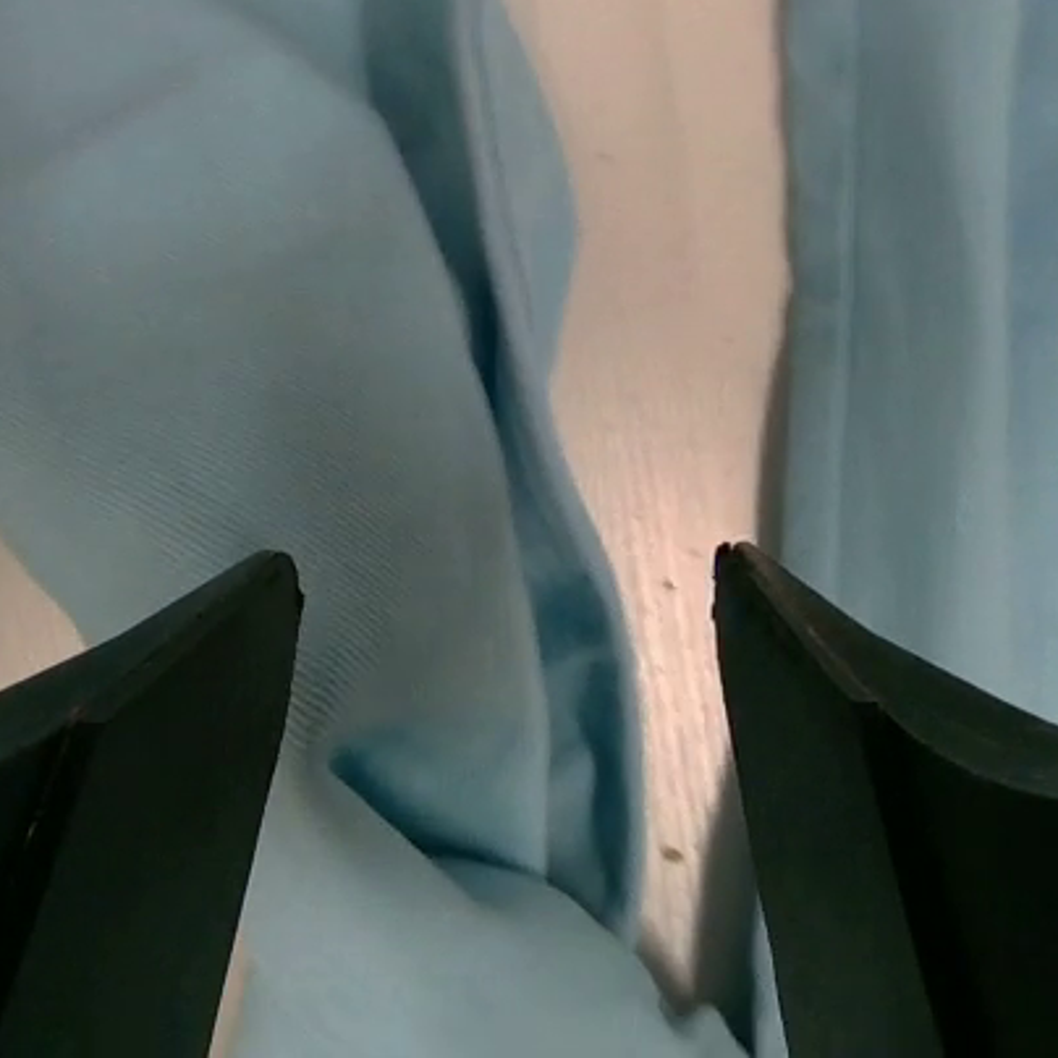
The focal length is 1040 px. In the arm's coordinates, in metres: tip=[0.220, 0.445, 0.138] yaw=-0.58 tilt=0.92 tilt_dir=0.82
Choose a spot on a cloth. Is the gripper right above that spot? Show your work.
Cloth: at (145, 95)
Spot straight below the gripper: (443, 538)
Error right in the picture ≈ -0.063 m
Error up in the picture ≈ 0.096 m
Picture right, in the arm's axes = (cos(yaw), sin(yaw)) = (cos(-0.58), sin(-0.58)) = (0.836, -0.548)
Picture up, in the arm's axes = (-sin(yaw), cos(yaw)) = (0.548, 0.836)
Move = error right × picture right + error up × picture up = -0.063 × (0.836, -0.548) + 0.096 × (0.548, 0.836) = (0.000, 0.115) m
Goal = tip + move = (0.220, 0.445) + (0.000, 0.115) = (0.220, 0.560) m
Length of the move = √(0.000² + 0.115²) = 0.115 m
Lined up (within 0.02 m)? 0.115 ≥ 0.02, so no
